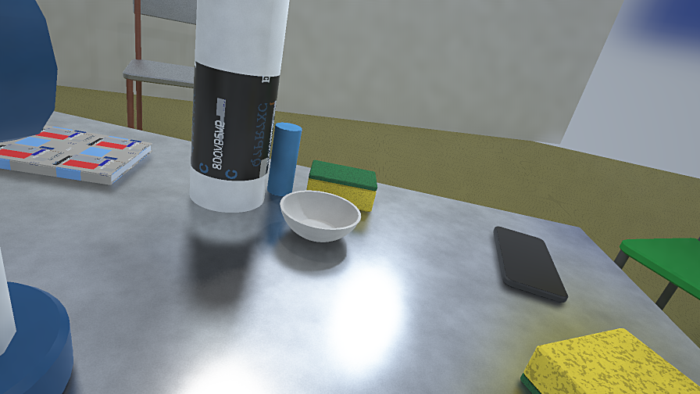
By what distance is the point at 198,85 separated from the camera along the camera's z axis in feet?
1.299

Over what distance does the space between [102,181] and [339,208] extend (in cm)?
27.1

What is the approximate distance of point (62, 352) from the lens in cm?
21.4

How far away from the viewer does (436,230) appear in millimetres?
512

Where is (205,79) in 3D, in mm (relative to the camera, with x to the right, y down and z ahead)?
(-144, -117, 386)

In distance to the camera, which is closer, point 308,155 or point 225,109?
point 225,109

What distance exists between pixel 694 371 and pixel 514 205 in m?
2.360

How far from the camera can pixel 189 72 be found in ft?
6.761

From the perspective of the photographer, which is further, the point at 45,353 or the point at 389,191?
the point at 389,191

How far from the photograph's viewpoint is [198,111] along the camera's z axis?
40.4cm

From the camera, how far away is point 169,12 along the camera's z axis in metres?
2.043

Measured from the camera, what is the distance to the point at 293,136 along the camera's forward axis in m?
0.477

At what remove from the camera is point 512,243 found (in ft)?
1.653

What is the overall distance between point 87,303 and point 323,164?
1.057 feet

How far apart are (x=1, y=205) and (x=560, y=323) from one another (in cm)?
54.9

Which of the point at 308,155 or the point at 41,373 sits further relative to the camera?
the point at 308,155

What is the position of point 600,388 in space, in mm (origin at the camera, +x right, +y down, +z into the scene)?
(169, 130, 263)
